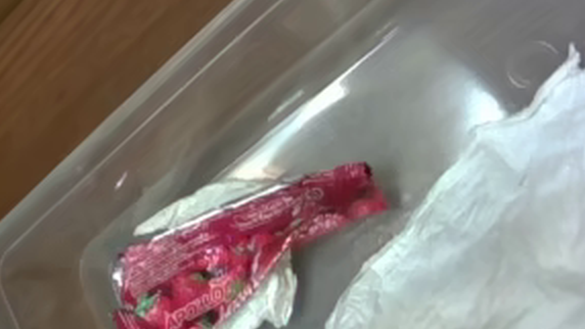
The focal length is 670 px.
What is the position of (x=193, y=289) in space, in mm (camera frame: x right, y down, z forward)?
(-47, 59, 307)

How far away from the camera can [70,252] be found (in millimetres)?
378

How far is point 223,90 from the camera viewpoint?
31.6 cm

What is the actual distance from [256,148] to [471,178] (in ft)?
0.35

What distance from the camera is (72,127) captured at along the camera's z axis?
0.41 meters

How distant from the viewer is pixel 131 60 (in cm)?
39.5

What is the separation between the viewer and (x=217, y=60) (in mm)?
274

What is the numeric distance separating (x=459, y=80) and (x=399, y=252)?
0.272 ft

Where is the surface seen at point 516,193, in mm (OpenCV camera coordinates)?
(91, 13, 301)

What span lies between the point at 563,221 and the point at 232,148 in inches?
6.26

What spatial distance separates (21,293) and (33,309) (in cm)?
10.4

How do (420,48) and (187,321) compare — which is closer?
(187,321)

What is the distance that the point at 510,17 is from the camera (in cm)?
32.0

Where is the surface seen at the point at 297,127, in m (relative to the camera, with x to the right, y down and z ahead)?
(0.001, -0.019, 0.349)

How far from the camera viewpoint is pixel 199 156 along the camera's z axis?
1.186ft

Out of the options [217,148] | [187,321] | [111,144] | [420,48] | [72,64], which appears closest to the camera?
[111,144]

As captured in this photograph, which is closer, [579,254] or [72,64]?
[579,254]

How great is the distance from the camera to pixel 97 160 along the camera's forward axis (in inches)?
10.75

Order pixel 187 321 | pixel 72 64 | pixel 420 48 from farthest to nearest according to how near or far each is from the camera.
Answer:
pixel 72 64 → pixel 420 48 → pixel 187 321

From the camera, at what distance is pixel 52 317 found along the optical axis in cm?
39.3

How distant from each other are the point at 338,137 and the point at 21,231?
16.0 cm

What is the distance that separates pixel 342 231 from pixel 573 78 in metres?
0.12

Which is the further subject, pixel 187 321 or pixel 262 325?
pixel 262 325
